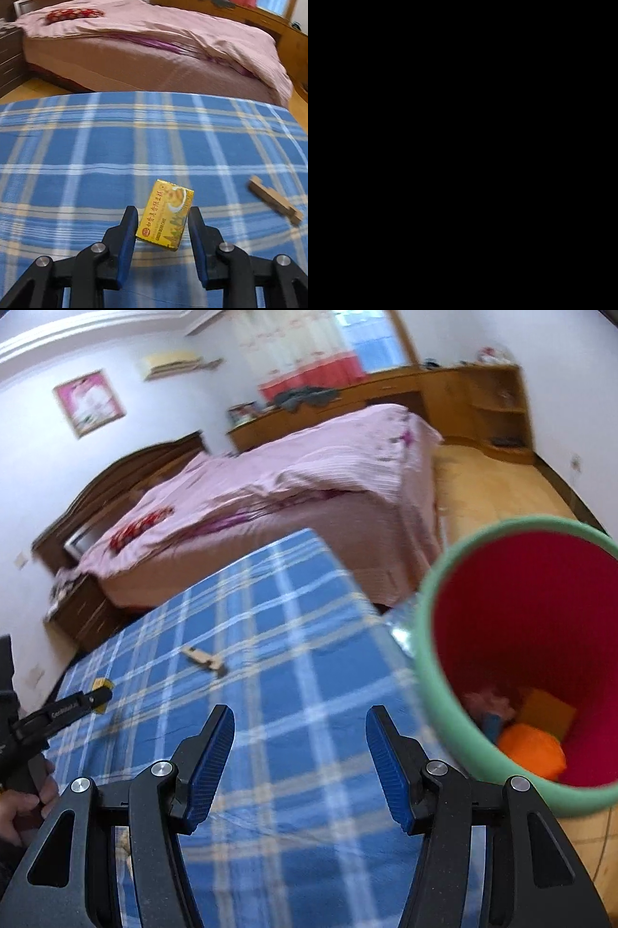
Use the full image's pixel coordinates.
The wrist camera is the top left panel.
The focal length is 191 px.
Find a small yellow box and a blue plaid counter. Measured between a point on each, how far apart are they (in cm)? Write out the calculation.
Small yellow box: at (166, 215), depth ≈ 11.4 cm
Blue plaid counter: at (74, 159), depth ≈ 17.9 cm
Offset in the image plane ≈ 10.0 cm
Depth offset = 17.9 - 11.4 = 6.5 cm
Straight-line distance = sqrt(offset in the image plane^2 + depth offset^2) = sqrt(10.0^2 + 6.5^2) = 11.9 cm
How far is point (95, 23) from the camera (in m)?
0.824
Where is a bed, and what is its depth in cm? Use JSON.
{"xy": [167, 41], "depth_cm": 71.3}
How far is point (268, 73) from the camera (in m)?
0.575
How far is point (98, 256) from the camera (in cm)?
7.0
